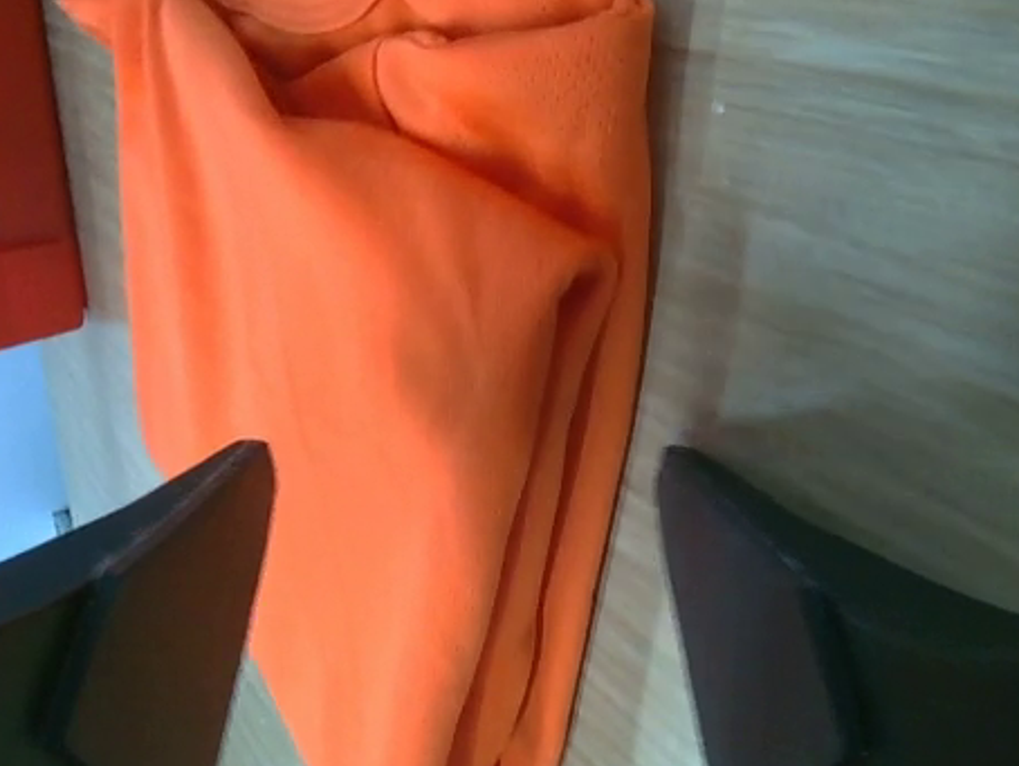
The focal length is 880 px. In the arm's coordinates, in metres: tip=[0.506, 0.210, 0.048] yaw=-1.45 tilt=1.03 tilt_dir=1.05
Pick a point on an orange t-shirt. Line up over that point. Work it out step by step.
Orange t-shirt: pixel (387, 376)
Where the gripper would land: (469, 457)
Offset right in the picture: about -0.022 m
Offset up in the picture: about 0.009 m
Picture right, in the arm's axes = (cos(yaw), sin(yaw)) = (cos(-1.45), sin(-1.45)) = (0.121, -0.993)
Picture up, in the arm's axes = (-sin(yaw), cos(yaw)) = (0.993, 0.121)
Move = offset right * picture right + offset up * picture up = -0.022 * (0.121, -0.993) + 0.009 * (0.993, 0.121) = (0.006, 0.023) m
Target = tip + move = (0.506, 0.210) + (0.006, 0.023) = (0.512, 0.233) m
Length of the move = sqrt(0.006^2 + 0.023^2) = 0.024 m
Lined up before the move (within 0.02 m)? 0.024 >= 0.02, so no
